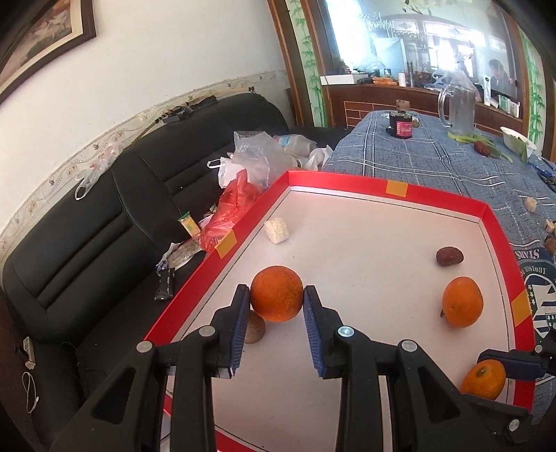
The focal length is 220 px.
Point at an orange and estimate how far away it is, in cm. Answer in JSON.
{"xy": [277, 294], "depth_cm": 10.8}
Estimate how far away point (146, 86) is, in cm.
76.1
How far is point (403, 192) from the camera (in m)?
0.21
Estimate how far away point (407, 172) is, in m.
0.28
